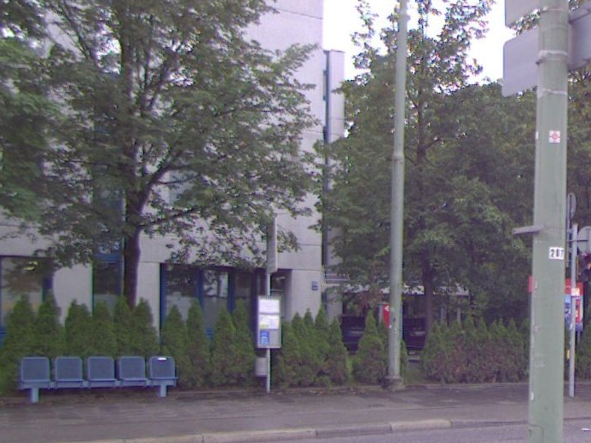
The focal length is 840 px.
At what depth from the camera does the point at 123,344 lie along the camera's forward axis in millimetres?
17389

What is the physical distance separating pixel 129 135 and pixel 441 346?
7.97 metres

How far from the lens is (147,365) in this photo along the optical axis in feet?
57.1

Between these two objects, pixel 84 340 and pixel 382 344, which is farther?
pixel 382 344

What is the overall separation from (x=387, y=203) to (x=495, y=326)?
407 cm

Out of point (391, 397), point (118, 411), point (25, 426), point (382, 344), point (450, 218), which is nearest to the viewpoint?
point (25, 426)

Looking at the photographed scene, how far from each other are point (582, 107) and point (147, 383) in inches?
568

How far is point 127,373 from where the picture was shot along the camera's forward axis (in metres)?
16.8

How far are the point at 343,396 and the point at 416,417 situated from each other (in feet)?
10.1

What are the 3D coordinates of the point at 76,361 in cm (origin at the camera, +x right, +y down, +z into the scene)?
(-398, 258, 1705)

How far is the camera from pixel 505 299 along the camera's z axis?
80.0ft

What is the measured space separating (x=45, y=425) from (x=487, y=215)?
10361mm

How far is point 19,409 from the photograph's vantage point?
49.9 ft

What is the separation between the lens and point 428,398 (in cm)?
1681

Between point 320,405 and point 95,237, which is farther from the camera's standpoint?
point 95,237

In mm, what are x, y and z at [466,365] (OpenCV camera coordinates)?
(4070, 3320, 19863)

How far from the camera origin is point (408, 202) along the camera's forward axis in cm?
2076

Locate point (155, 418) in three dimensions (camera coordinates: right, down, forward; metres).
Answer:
(-2.18, 3.05, 14.15)

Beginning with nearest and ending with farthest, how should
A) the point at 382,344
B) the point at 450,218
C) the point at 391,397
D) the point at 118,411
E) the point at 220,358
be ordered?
the point at 118,411, the point at 391,397, the point at 220,358, the point at 382,344, the point at 450,218

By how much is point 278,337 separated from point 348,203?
3.66 metres

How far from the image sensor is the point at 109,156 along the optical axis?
1665 centimetres

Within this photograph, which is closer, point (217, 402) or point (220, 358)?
point (217, 402)

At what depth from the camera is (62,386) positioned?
56.6 feet
